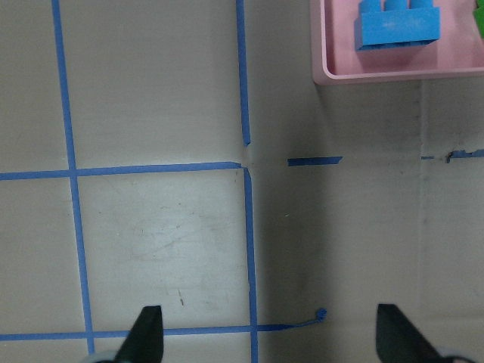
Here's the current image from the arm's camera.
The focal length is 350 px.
How far do the fingertips need to slide left or right to match up with the blue brick near [401, 26]?
(1) 0.178 m left (2) 0.178 m right
Answer:
2
Tell me whether the jaws would still fall short of the blue brick near [401, 26] once pushed 0.5 m along their axis.
(1) Yes (2) No
Answer:
2
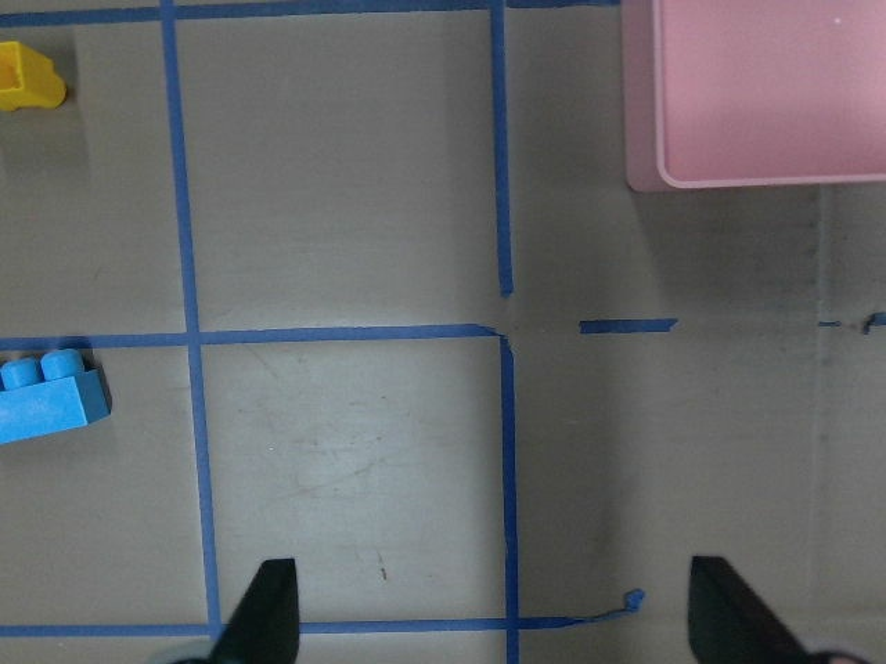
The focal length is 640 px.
How far do the fingertips need to slide left or right to match up with the blue brick?
(1) 0.301 m right (2) 0.301 m left
Answer:
2
Tell me whether the jaws would still fall short of the blue brick once pushed 0.1 m along their axis.
(1) Yes (2) No
Answer:
1
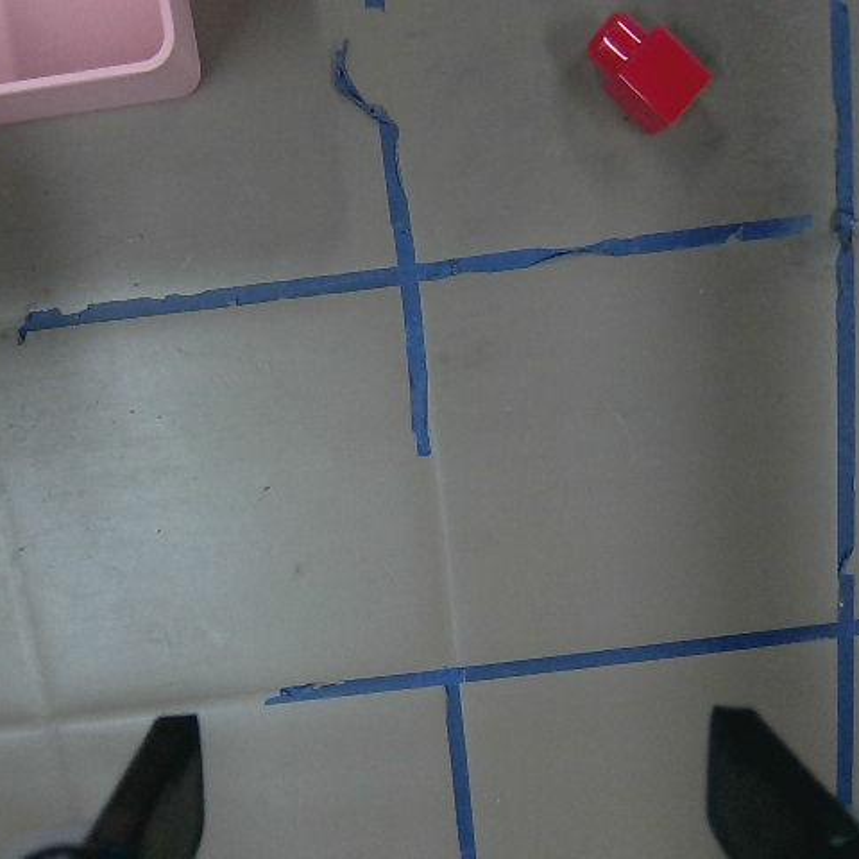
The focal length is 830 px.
How far do the fingertips need to slide left or right to match up with the red block?
(1) 0.118 m right (2) 0.118 m left
Answer:
1
Tell me whether the jaws would still fall short of the red block once pushed 0.5 m along their axis.
(1) Yes (2) No
Answer:
2
